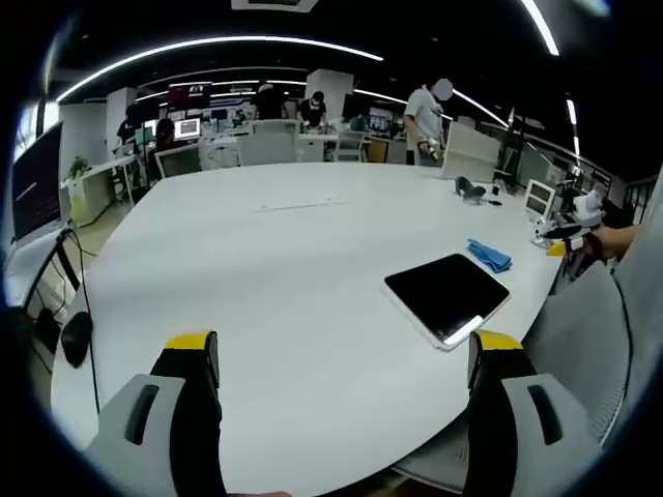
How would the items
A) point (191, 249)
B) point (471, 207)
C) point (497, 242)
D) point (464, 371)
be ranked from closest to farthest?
point (464, 371) < point (191, 249) < point (497, 242) < point (471, 207)

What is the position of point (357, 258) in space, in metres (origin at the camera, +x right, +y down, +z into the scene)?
(0.032, 0.024, 0.427)

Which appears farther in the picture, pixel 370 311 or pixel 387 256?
pixel 387 256

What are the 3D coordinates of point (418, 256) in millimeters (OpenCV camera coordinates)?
(164, 22, 451)

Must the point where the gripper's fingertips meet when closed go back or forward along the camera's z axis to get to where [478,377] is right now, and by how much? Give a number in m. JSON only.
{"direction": "back", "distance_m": 0.058}

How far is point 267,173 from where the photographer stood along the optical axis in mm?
959

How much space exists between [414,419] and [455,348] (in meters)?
0.12

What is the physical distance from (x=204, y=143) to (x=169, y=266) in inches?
102.64

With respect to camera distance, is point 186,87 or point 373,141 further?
point 373,141

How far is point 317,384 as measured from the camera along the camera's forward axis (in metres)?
0.21

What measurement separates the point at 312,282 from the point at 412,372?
210 millimetres

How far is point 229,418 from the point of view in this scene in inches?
5.98

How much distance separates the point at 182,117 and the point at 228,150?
3.084ft

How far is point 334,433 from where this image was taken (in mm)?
159

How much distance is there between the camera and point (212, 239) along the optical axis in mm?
437

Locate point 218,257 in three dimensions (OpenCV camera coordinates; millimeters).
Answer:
(-244, 23, 386)

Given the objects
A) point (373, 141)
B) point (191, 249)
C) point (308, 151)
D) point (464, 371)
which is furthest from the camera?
point (373, 141)

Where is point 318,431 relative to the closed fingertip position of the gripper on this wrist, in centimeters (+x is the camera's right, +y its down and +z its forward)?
(-2.0, 13.4, 3.5)

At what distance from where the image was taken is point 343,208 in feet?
2.12

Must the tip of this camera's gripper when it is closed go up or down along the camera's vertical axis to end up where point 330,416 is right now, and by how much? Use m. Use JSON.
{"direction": "down", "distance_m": 0.125}

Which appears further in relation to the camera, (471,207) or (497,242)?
(471,207)

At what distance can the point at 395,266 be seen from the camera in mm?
413

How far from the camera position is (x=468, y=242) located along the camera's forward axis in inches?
20.80

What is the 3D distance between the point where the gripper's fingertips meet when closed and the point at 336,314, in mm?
184

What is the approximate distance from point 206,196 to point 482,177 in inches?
69.66

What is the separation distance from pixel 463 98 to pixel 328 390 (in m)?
6.03

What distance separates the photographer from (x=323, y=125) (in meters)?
3.55
